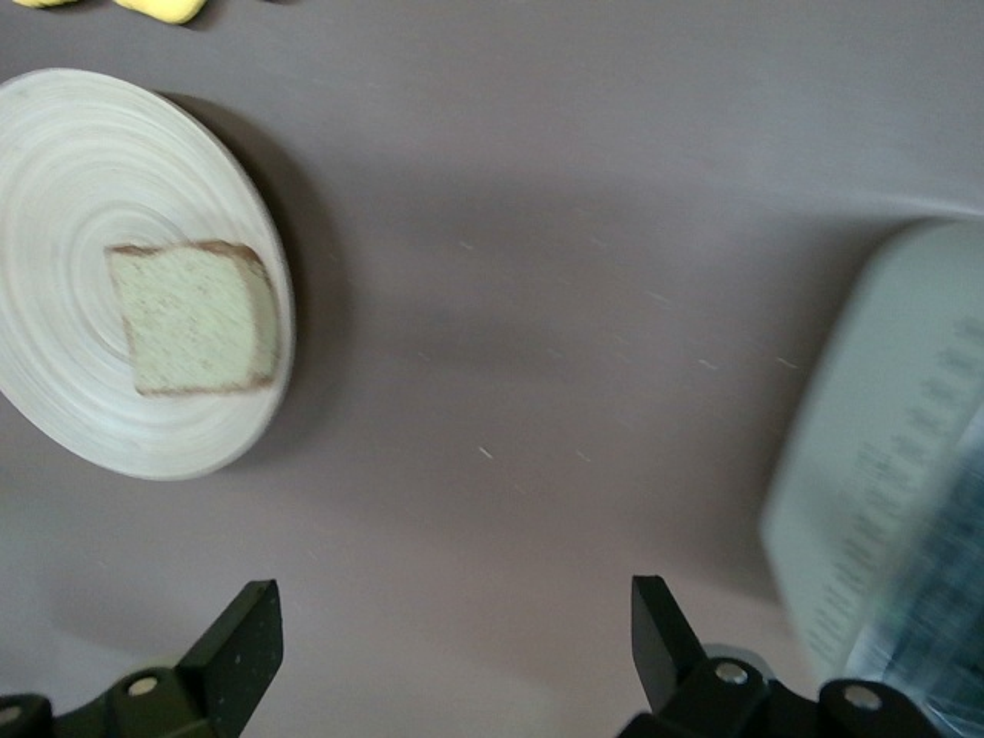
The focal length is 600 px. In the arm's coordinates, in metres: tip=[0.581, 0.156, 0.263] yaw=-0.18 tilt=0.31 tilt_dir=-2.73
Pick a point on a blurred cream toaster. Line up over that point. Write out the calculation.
Blurred cream toaster: at (890, 492)
Going straight down, the gripper lands at: (574, 351)
Offset right in the picture ≈ 0.151 m
Offset up in the picture ≈ -0.016 m
Picture right, in the arm's axes = (cos(yaw), sin(yaw)) = (cos(-0.18), sin(-0.18)) = (0.984, -0.179)
Picture up, in the arm's axes = (-sin(yaw), cos(yaw)) = (0.179, 0.984)
Move = offset right × picture right + offset up × picture up = 0.151 × (0.984, -0.179) + (-0.016) × (0.179, 0.984) = (0.146, -0.043) m
Goal = tip + move = (0.581, 0.156) + (0.146, -0.043) = (0.727, 0.113) m
Length of the move = √(0.146² + (-0.043)²) = 0.152 m
Lined up already (within 0.02 m)? 0.152 ≥ 0.02, so no
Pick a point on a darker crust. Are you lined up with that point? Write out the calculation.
Darker crust: at (234, 249)
Going straight down, the gripper lands at: (574, 351)
Offset right in the picture ≈ -0.232 m
Offset up in the picture ≈ 0.071 m
Picture right, in the arm's axes = (cos(yaw), sin(yaw)) = (cos(-0.18), sin(-0.18)) = (0.984, -0.179)
Picture up, in the arm's axes = (-sin(yaw), cos(yaw)) = (0.179, 0.984)
Move = offset right × picture right + offset up × picture up = -0.232 × (0.984, -0.179) + 0.071 × (0.179, 0.984) = (-0.216, 0.111) m
Goal = tip + move = (0.581, 0.156) + (-0.216, 0.111) = (0.365, 0.267) m
Length of the move = √((-0.216)² + 0.111²) = 0.243 m
Lined up (within 0.02 m)? 0.243 ≥ 0.02, so no
